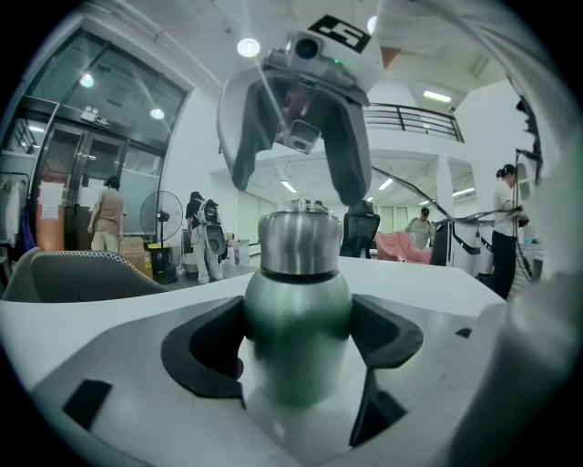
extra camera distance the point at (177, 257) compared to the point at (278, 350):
207.7 cm
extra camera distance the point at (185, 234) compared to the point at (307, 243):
210.0 cm
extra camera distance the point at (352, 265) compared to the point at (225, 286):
19.0 cm
